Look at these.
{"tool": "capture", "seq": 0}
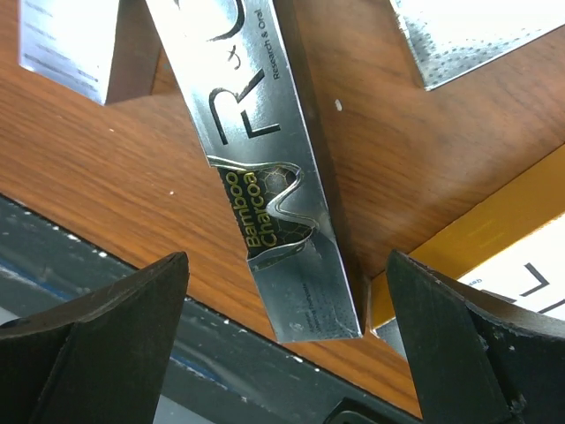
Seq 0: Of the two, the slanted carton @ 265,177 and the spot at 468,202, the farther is the spot at 468,202.
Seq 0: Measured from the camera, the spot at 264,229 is 0.160 meters away.
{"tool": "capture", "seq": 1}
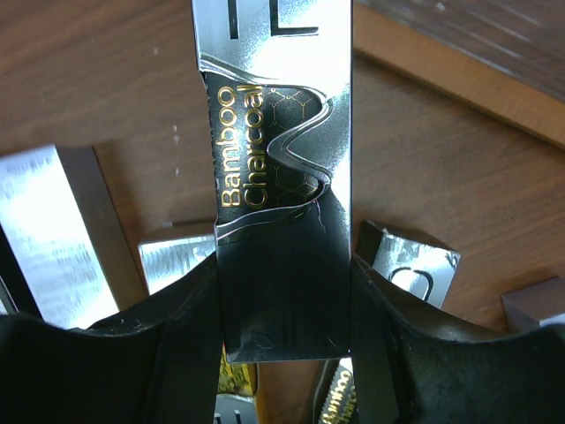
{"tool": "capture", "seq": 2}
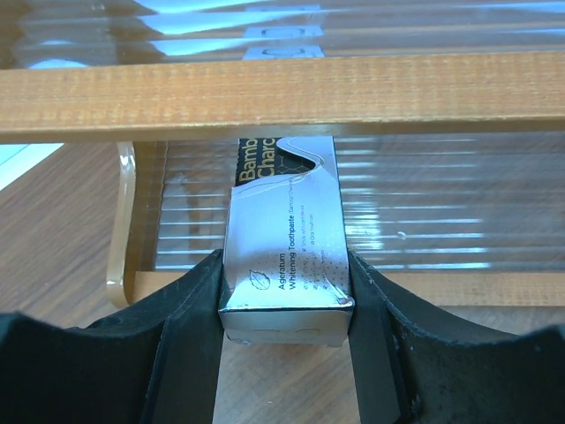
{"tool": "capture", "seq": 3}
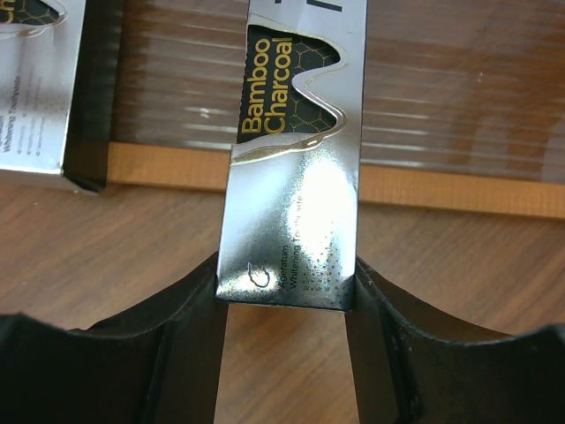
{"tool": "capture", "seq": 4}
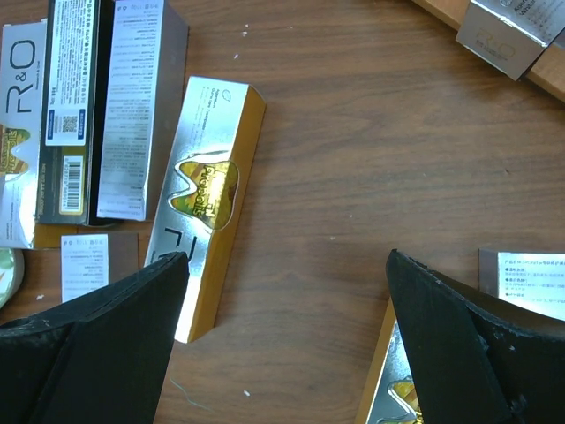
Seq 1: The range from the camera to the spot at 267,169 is 0.112 meters.
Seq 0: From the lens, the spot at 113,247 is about 0.240 meters away.
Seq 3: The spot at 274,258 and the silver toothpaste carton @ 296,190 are 0.025 meters apart.
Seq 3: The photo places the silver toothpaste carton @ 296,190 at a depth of 0.123 meters.
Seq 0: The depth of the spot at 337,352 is 0.236 meters.
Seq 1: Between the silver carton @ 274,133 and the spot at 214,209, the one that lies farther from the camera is the spot at 214,209.
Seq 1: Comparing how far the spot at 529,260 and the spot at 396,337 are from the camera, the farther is the spot at 529,260.
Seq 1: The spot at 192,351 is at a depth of 0.095 meters.
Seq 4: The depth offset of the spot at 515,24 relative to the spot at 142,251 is -0.119 meters.
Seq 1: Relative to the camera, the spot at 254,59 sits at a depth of 0.105 meters.
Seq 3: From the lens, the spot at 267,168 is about 0.124 meters away.
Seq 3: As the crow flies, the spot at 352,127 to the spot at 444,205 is 0.098 meters.
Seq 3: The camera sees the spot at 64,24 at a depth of 0.142 meters.
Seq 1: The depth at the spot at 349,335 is 0.125 meters.
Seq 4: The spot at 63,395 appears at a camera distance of 0.069 meters.
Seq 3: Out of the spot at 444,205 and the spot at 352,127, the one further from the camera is the spot at 444,205.
